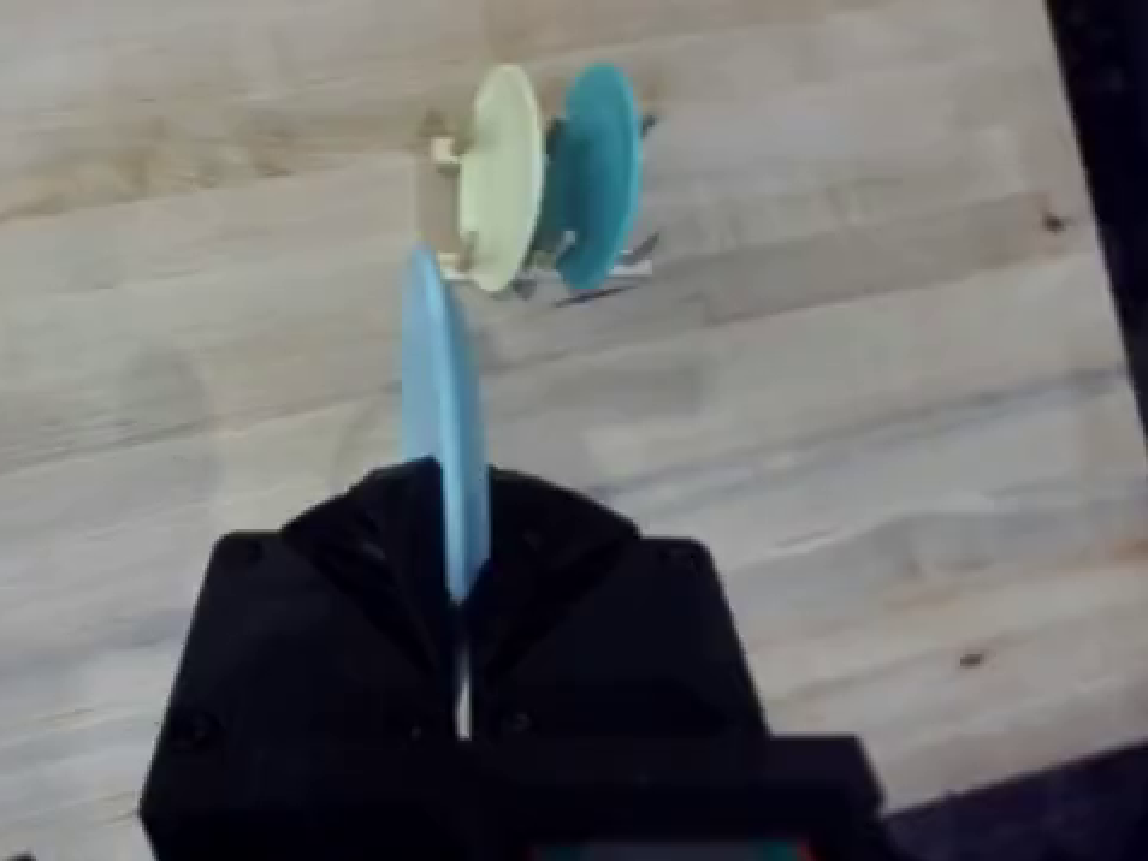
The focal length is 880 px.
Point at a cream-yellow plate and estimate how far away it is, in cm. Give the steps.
Position in the image: (501, 157)
Edges: (497, 290), (505, 66)
Apparent span = sqrt((505 - 497)^2 + (290 - 66)^2) = 224 px
Real span: about 11.0 cm
Distance from the camera = focal length * real span / apparent span = 880 * 11.0 / 224 = 43.2 cm
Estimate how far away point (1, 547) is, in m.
0.481
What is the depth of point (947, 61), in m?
0.563
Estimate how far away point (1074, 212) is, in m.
0.567
